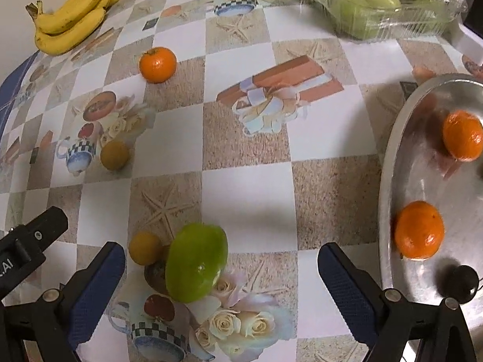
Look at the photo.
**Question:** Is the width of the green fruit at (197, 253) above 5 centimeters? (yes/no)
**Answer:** no

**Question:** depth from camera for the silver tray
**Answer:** 12.9 centimeters

